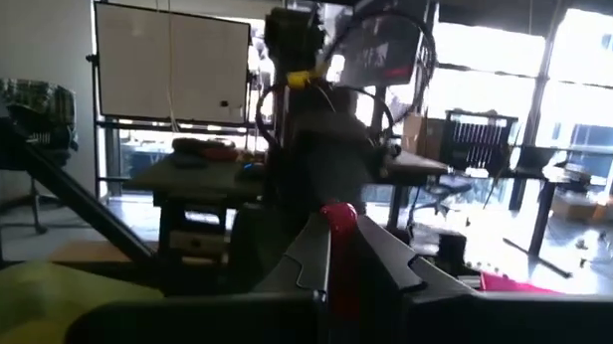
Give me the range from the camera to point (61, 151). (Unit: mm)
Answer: Approximately 2493 millimetres.
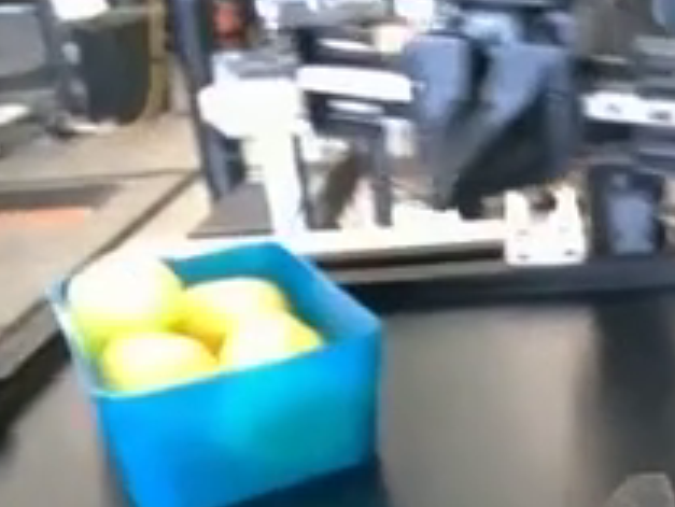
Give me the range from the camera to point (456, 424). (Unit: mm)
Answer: Approximately 505 millimetres.
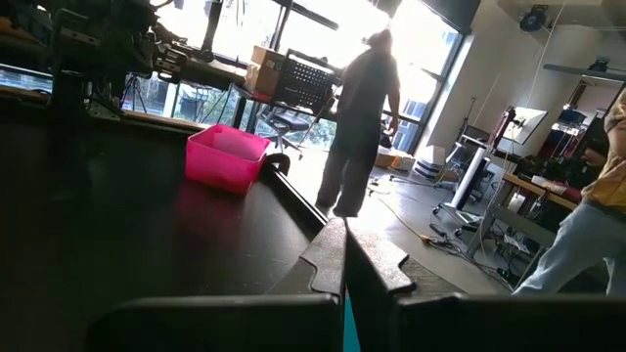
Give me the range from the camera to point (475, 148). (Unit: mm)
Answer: Approximately 4535 millimetres.
